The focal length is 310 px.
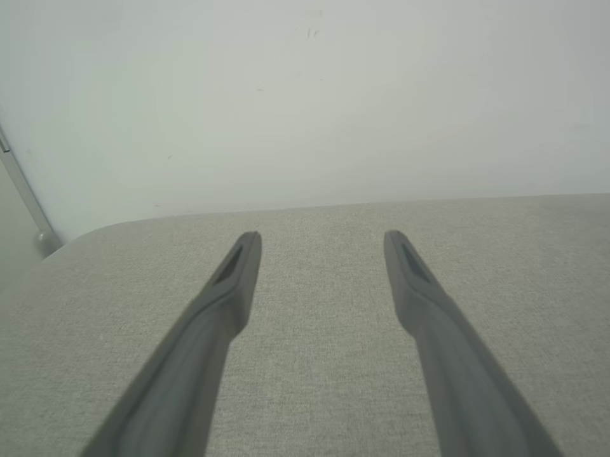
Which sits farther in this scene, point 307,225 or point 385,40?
point 385,40

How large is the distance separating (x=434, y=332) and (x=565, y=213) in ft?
1.521

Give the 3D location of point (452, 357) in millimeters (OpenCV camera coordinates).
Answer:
(30, 26, 61)

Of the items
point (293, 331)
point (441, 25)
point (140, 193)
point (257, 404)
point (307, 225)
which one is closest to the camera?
point (257, 404)

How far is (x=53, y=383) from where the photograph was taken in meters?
0.253

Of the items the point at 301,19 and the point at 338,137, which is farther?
the point at 338,137

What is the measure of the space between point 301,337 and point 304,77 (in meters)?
0.496

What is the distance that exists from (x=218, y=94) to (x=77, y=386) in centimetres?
52.9

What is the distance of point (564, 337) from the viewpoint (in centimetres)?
22.5

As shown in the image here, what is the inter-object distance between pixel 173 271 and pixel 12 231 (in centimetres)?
62.6

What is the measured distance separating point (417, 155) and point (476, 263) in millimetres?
379

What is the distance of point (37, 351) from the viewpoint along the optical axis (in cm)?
28.7

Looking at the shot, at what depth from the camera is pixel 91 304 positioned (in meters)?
0.334

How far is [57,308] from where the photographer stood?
0.338m

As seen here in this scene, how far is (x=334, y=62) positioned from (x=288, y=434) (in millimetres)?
576

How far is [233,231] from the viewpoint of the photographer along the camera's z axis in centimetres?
44.3

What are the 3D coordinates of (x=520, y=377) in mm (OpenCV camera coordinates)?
(152, 107, 206)

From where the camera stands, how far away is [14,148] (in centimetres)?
71.1

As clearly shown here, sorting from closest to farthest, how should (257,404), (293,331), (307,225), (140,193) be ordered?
1. (257,404)
2. (293,331)
3. (307,225)
4. (140,193)

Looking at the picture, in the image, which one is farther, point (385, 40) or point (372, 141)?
point (372, 141)

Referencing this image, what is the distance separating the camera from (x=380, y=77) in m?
0.568

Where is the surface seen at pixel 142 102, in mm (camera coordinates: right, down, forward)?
(-322, -252, 633)

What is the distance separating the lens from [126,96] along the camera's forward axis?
24.80 inches
